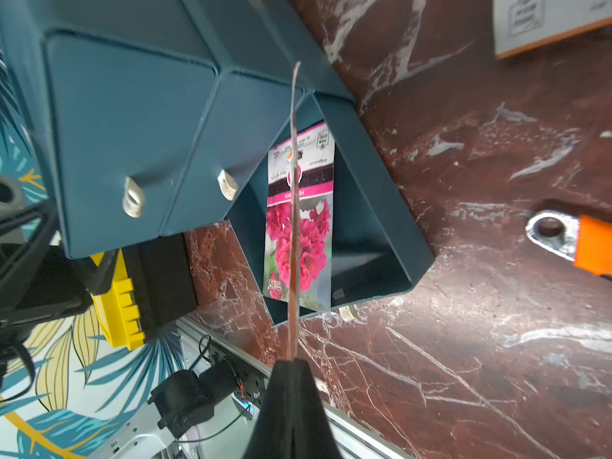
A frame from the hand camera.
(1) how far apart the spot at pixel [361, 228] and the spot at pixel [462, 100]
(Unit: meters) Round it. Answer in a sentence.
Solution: Measured in 3D, the distance from the spot at pixel [361, 228] to the spot at pixel [462, 100] is 0.13 m.
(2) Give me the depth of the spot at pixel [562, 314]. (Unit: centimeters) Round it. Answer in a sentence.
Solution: The distance between the lens and the spot at pixel [562, 314] is 19 cm.
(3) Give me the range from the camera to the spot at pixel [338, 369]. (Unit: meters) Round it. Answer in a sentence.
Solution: The spot at pixel [338, 369] appears at a camera distance of 0.34 m.
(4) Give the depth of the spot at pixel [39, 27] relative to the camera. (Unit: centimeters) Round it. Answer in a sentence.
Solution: The camera sees the spot at pixel [39, 27] at a depth of 9 cm.
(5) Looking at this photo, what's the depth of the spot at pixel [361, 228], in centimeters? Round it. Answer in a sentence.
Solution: The spot at pixel [361, 228] has a depth from the camera of 28 cm.
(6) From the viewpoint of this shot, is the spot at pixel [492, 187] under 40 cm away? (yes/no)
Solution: Yes
